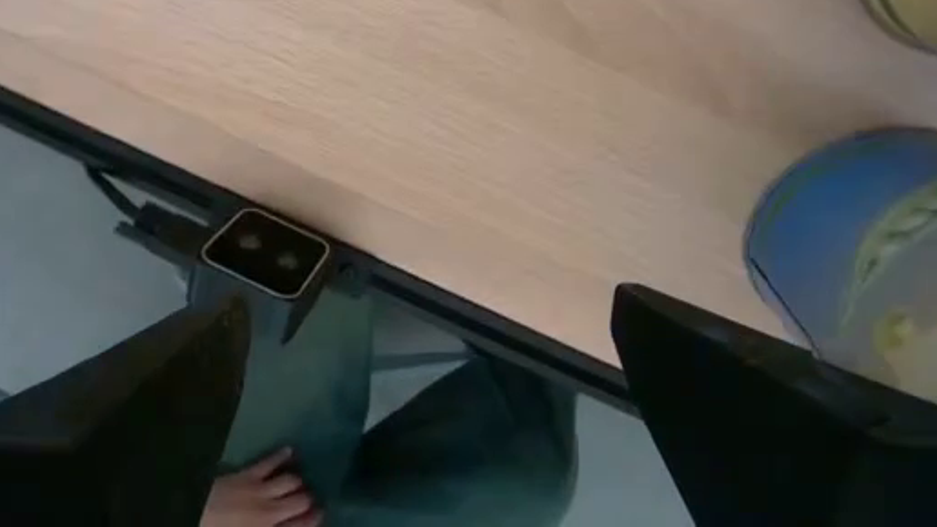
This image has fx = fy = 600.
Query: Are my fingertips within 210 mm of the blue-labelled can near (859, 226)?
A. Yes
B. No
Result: A
